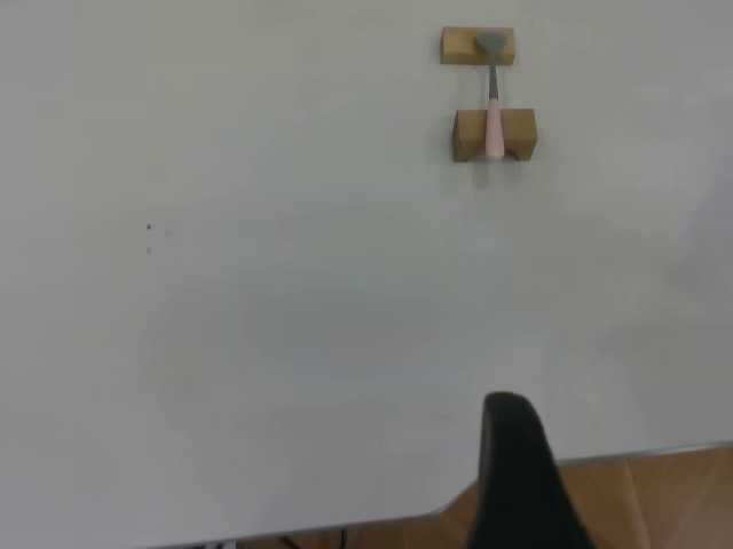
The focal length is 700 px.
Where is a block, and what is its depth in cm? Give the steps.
Pixel: (459, 46)
Edge pixels: (478, 28), (478, 64)
Apparent size = 64 - 28 = 36 px
True size ≈ 3.2 cm
Depth = focal length * true size / apparent size = 700 * 3.2 / 36 = 62.2 cm
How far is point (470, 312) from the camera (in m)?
0.521
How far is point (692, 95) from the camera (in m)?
0.606
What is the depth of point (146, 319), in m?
0.519
